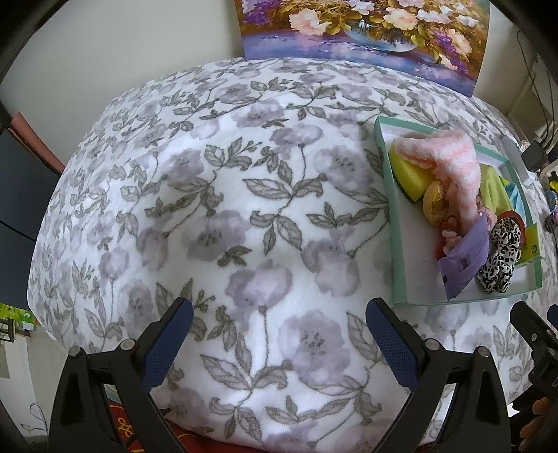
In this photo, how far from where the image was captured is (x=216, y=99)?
1.035ft

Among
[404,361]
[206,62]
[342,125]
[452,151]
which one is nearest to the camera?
[404,361]

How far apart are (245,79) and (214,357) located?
0.456 metres

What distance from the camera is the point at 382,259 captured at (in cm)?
19.5

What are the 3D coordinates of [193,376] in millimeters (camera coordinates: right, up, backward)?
(-85, -138, -171)

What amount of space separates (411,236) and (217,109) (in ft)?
1.123

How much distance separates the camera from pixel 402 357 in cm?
6.7

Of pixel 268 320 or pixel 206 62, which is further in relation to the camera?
pixel 206 62

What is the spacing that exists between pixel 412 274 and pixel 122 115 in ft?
2.162

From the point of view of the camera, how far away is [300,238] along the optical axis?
211 millimetres

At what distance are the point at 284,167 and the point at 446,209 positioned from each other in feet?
0.633

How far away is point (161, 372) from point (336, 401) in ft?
0.536

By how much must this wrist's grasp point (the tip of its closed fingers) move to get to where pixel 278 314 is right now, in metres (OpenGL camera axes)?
(0.001, -0.034, -0.057)

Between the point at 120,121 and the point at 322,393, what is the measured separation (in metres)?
0.634

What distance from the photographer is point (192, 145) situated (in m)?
0.273

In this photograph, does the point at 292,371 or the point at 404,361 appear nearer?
the point at 404,361

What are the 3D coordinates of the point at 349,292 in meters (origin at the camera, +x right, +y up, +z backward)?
(0.066, -0.050, -0.188)

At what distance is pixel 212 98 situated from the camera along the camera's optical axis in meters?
0.318

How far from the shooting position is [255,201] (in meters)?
0.230

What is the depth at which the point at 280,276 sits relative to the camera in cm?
20.0

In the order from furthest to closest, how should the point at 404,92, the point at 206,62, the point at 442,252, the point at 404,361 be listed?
the point at 206,62
the point at 404,92
the point at 442,252
the point at 404,361

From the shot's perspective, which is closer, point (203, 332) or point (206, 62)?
point (203, 332)

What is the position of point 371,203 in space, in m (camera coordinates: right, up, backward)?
(0.102, 0.039, -0.216)

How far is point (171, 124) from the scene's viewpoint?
0.306 metres

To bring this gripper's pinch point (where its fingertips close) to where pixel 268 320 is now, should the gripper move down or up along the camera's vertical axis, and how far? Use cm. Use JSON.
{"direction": "down", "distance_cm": 4.0}

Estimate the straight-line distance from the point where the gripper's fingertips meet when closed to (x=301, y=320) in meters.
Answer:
0.069

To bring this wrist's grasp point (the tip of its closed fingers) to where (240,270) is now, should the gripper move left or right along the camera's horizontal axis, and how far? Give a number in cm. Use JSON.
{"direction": "left", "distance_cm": 3.6}
